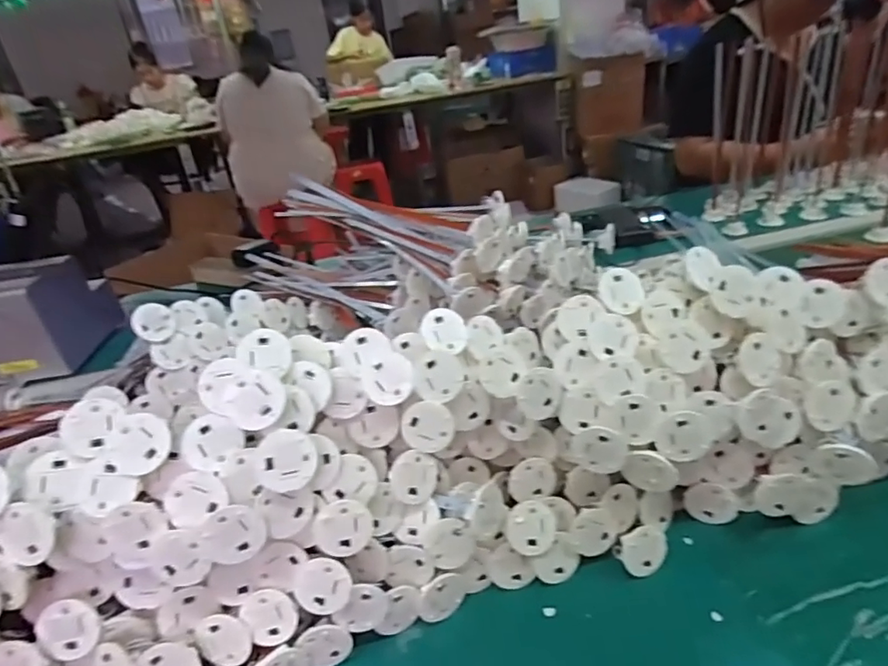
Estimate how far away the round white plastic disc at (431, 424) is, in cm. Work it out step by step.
Edges: (400, 427), (455, 427)
Real span ~ 4.0 cm
Span in the image = 455 - 400 = 55 px
Focal length ~ 550 px
Distance = focal length * real span / span in the image = 550 * 4.0 / 55 = 40.0 cm
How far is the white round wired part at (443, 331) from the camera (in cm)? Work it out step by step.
Edges: (418, 331), (467, 331)
Real span ~ 3.8 cm
Span in the image = 467 - 418 = 49 px
Distance = focal length * real span / span in the image = 550 * 3.8 / 49 = 42.7 cm
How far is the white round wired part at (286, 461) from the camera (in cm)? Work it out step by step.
Edges: (286, 428), (286, 493)
Real span ~ 4.2 cm
Span in the image = 493 - 428 = 65 px
Distance = focal length * real span / span in the image = 550 * 4.2 / 65 = 35.5 cm
